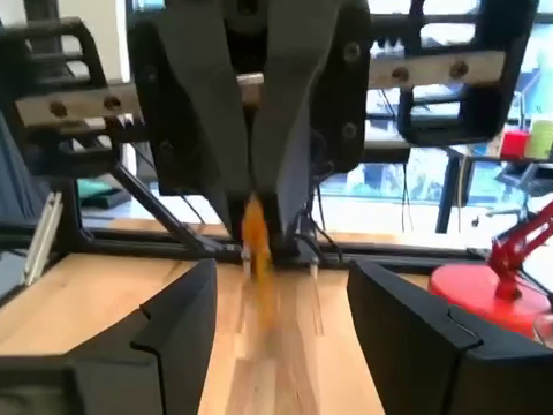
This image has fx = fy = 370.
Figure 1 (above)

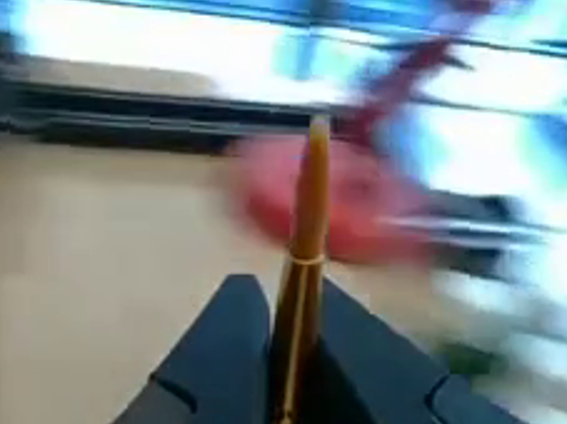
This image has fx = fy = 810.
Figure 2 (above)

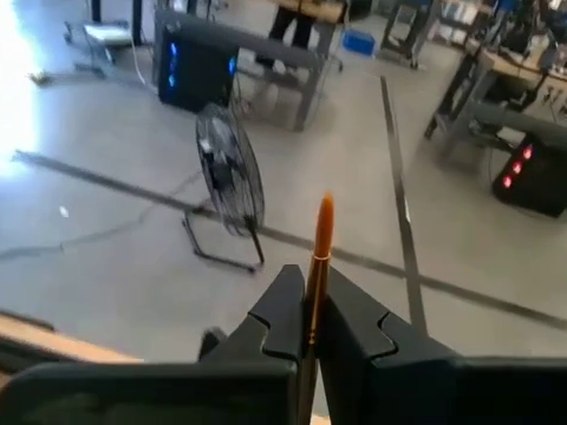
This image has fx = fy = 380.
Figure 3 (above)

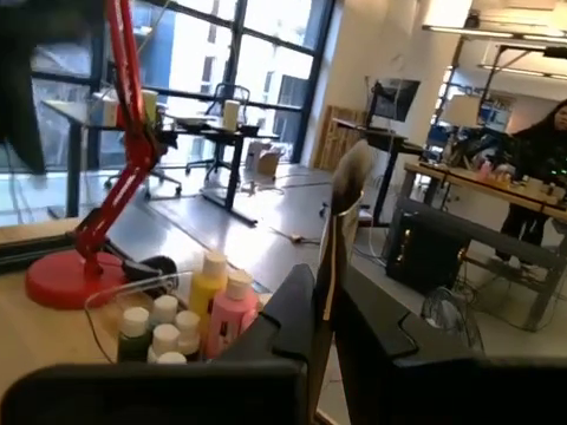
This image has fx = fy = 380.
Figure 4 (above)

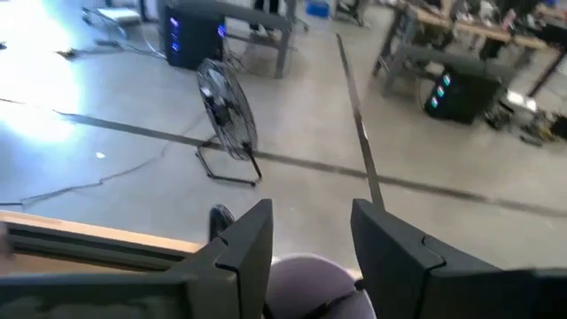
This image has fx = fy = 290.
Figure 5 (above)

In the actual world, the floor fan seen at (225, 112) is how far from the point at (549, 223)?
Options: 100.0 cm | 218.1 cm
218.1 cm
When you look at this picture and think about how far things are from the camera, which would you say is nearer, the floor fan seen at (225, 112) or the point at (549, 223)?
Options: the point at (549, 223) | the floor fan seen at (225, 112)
the floor fan seen at (225, 112)
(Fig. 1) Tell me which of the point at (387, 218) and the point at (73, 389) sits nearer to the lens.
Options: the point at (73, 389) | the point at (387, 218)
the point at (73, 389)
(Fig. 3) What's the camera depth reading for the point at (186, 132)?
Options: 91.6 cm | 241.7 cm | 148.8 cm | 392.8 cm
241.7 cm
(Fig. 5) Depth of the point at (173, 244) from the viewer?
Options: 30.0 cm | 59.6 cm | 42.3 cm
30.0 cm
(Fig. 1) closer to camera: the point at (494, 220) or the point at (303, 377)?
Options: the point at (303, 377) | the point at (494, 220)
the point at (303, 377)
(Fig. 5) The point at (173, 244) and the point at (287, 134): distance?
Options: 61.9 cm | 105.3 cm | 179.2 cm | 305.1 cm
179.2 cm
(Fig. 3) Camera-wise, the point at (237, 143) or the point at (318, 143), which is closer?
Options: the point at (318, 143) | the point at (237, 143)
the point at (237, 143)
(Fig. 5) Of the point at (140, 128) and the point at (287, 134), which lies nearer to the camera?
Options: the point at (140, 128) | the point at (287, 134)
the point at (140, 128)
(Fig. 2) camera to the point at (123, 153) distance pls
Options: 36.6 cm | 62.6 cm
62.6 cm
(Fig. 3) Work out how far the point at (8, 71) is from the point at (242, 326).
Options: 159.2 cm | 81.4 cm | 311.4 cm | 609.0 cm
311.4 cm
